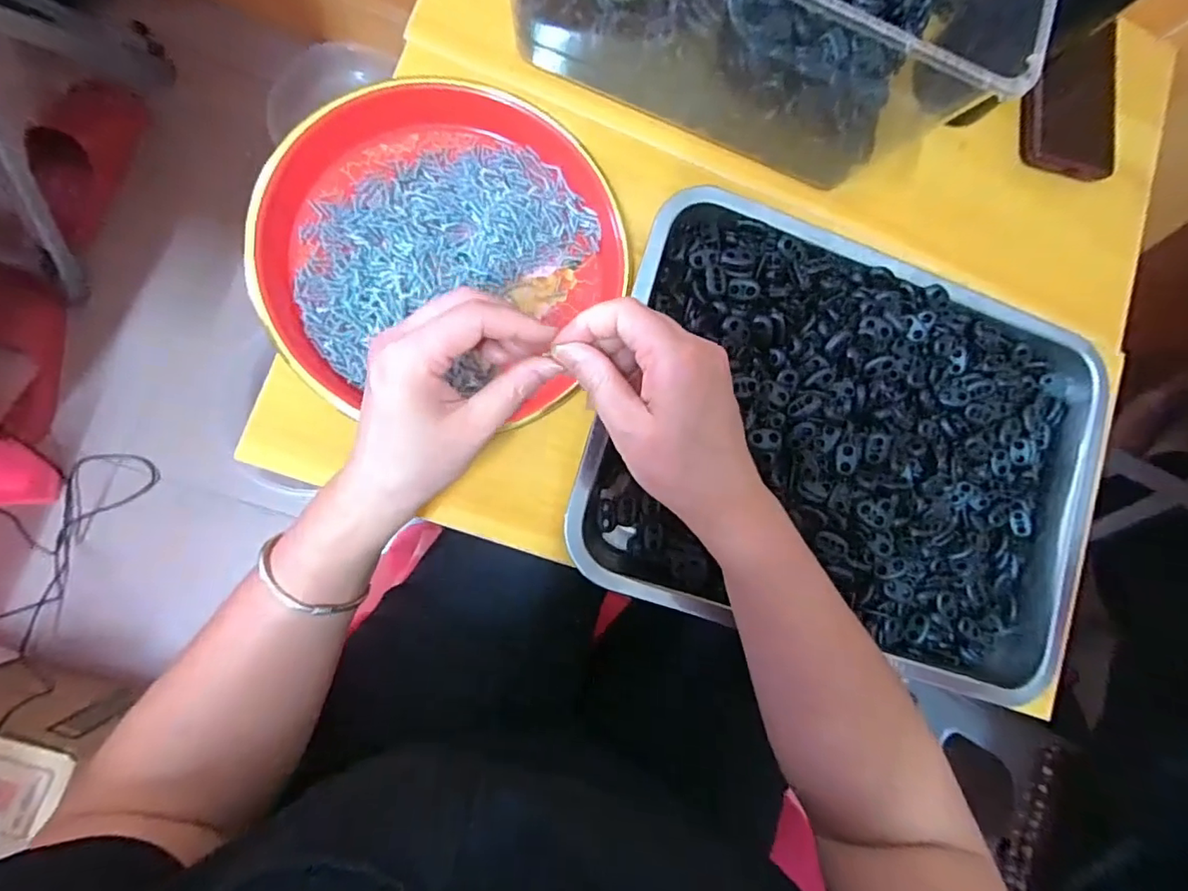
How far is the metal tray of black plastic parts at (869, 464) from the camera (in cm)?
37.2
